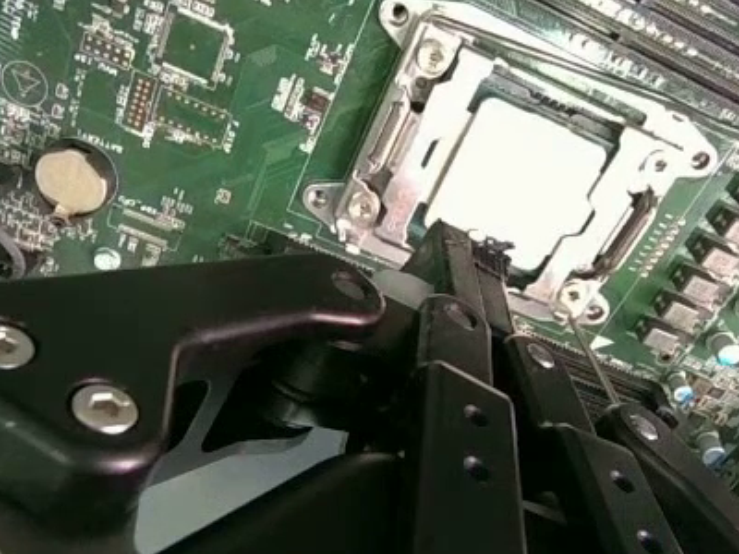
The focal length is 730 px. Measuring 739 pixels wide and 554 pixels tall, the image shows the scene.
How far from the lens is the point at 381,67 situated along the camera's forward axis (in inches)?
7.73

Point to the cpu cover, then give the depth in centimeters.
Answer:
[649,165], 19.8 centimeters

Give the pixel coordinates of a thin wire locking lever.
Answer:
(593, 359)

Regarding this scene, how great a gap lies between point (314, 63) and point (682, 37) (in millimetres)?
96

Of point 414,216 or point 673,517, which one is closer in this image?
point 673,517

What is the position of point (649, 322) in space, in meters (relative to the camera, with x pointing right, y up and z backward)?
(0.089, -0.014, -0.228)

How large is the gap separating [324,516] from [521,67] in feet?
0.48

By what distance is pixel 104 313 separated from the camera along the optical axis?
8.4 cm

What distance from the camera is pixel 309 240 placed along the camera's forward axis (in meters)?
0.22

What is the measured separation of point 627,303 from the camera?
22.8 cm

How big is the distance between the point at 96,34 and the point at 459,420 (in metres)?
0.16

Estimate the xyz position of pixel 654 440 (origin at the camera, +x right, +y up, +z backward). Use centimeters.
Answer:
(4.6, -2.6, -11.3)

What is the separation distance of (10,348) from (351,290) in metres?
0.05

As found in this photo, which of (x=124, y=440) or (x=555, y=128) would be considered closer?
(x=124, y=440)

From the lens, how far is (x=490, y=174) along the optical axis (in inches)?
7.90

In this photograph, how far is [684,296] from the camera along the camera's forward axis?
22.3 cm

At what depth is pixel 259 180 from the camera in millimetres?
214

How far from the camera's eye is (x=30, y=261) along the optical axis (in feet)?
0.76

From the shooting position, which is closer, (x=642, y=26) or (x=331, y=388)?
(x=331, y=388)
